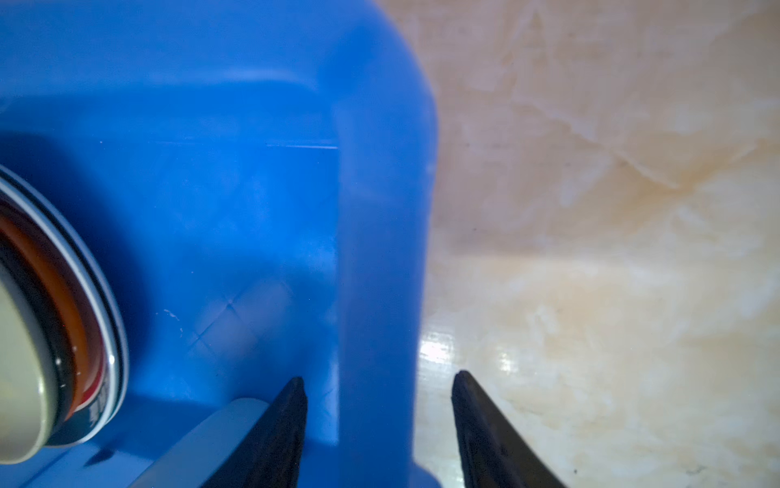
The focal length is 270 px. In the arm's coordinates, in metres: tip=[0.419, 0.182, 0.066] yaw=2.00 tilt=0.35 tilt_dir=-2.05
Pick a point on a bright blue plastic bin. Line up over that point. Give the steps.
Bright blue plastic bin: at (223, 134)
Spot straight below the gripper: (397, 316)
Offset right in the image ≈ -0.085 m
Offset up in the image ≈ 0.086 m
Image right, in the arm's axes = (cos(yaw), sin(yaw)) = (cos(2.00), sin(2.00)) = (-0.416, 0.909)
Image up, in the arm's axes = (-sin(yaw), cos(yaw)) = (-0.909, -0.416)
Move = offset right * image right + offset up * image up = -0.085 * (-0.416, 0.909) + 0.086 * (-0.909, -0.416) = (-0.043, -0.113) m
Target = tip + move = (0.419, 0.182) + (-0.043, -0.113) = (0.376, 0.069) m
Length of the move = sqrt((-0.043)^2 + (-0.113)^2) = 0.121 m
Lined up already (within 0.02 m)? 0.121 >= 0.02, so no
